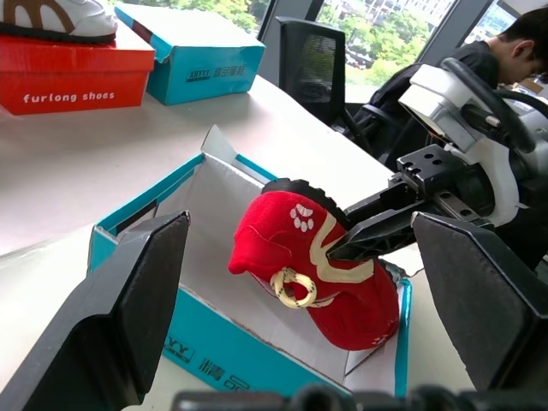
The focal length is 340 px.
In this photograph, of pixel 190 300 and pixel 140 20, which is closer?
pixel 190 300

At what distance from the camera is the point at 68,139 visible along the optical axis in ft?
1.148

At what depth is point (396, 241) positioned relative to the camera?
195mm

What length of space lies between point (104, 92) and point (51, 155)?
0.110 m

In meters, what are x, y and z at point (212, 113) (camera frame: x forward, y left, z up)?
(0.516, 0.092, 0.145)

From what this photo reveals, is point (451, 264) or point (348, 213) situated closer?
point (451, 264)

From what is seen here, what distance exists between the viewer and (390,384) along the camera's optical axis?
20.8 centimetres

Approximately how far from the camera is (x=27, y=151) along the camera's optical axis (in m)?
0.317

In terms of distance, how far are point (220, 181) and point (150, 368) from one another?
218mm

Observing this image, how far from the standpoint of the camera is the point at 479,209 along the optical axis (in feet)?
0.645

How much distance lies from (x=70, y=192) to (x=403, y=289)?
11.74 inches

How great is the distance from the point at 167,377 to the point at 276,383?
7.7cm

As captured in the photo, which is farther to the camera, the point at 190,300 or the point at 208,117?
the point at 208,117

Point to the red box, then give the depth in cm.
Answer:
(74, 79), 35.5 cm

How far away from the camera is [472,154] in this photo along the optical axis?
0.190 m

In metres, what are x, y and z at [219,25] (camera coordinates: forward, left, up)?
(0.575, 0.092, 0.315)

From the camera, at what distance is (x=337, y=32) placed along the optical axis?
1.012 m

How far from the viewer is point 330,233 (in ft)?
0.652
